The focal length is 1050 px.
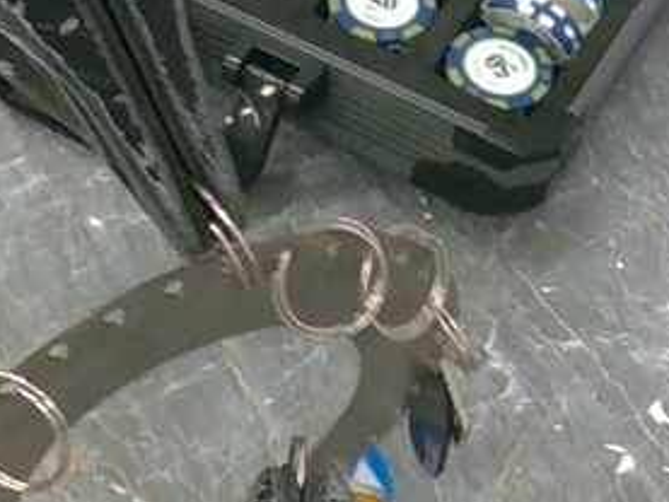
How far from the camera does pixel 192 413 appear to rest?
370mm

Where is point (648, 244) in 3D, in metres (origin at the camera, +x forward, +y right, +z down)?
(0.419, 0.124, -0.002)

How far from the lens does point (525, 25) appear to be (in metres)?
0.400

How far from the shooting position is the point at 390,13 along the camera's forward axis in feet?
1.324

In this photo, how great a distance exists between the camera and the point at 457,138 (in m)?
0.381

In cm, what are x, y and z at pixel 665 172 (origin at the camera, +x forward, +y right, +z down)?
(44.0, 13.6, -3.1)

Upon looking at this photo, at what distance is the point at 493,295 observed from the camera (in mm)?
403

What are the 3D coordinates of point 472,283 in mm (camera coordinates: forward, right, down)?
(406, 53, 13)

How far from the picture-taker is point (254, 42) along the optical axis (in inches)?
15.56

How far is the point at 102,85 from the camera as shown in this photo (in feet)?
0.509

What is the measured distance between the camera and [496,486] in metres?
0.359

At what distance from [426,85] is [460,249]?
0.067 metres

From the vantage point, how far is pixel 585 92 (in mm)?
393
